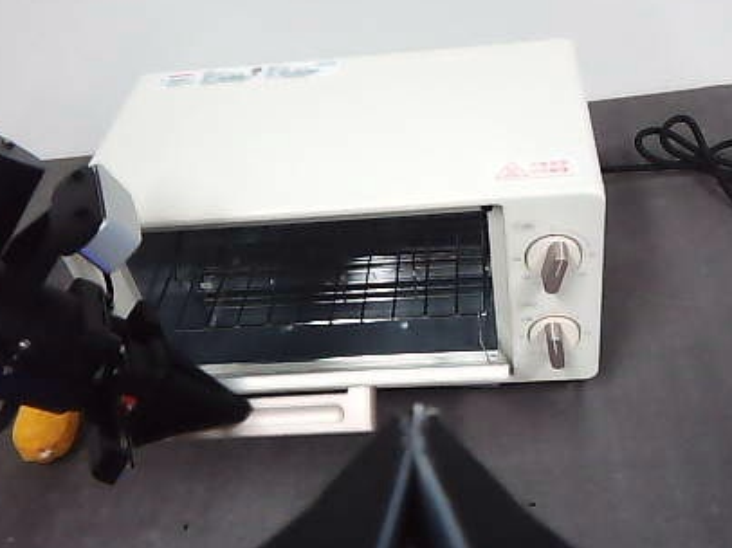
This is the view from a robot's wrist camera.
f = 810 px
the oven near (363, 197) left-right offset relative to the gripper (centimetres):
left by 3.5
the oven near (363, 197) offset from the gripper tips along pointing direction (centimetres):
38.3
